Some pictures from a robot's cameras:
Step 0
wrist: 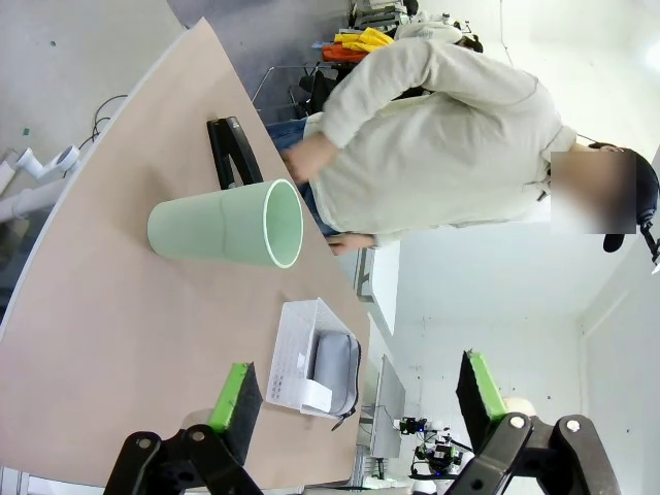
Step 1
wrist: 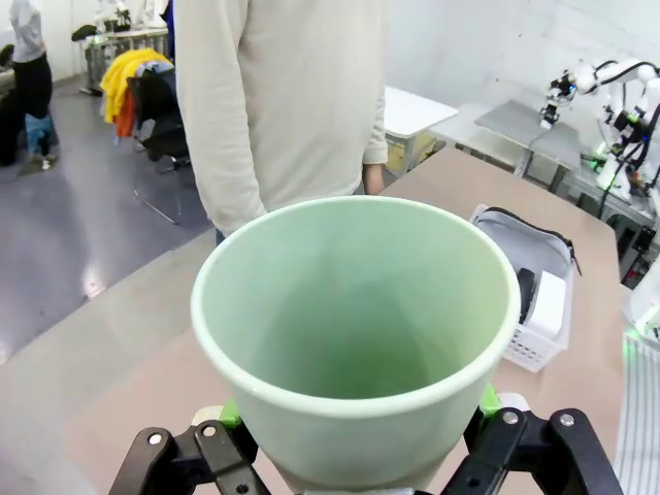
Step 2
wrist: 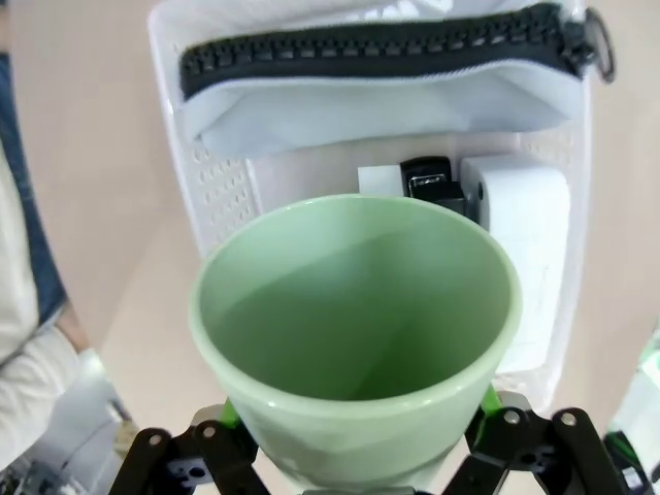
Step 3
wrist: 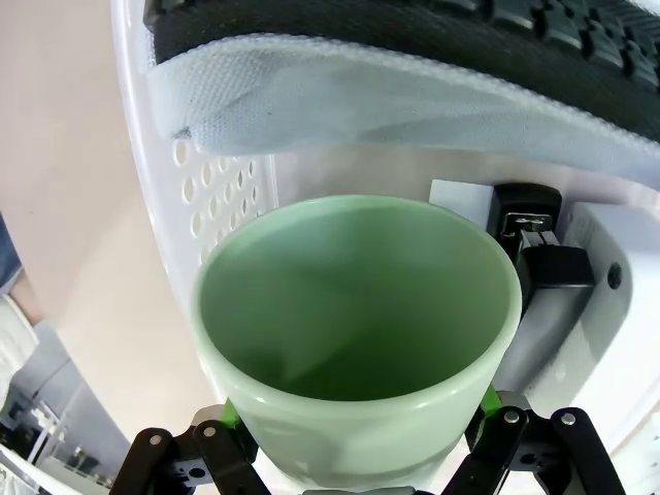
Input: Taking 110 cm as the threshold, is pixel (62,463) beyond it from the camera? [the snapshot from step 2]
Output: Yes.
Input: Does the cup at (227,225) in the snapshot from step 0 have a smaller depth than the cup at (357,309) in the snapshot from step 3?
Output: No.
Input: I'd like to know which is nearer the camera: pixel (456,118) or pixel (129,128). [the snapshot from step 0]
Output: Pixel (129,128).
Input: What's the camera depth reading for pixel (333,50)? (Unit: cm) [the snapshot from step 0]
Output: 243.6 cm.
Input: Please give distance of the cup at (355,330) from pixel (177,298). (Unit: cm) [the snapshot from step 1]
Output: 171.3 cm.
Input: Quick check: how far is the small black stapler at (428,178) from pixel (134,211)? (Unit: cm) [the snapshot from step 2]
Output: 22.8 cm.
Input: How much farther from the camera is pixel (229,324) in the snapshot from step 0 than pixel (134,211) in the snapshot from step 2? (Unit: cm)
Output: 26.7 cm.
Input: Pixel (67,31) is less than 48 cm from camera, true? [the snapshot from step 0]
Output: No.
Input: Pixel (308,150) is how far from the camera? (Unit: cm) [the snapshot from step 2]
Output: 24.3 cm.
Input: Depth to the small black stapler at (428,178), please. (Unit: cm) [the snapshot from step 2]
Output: 22.1 cm.
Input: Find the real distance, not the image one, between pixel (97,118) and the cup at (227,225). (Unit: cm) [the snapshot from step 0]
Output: 127.7 cm.
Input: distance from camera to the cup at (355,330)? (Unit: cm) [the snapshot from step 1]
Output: 14.6 cm.
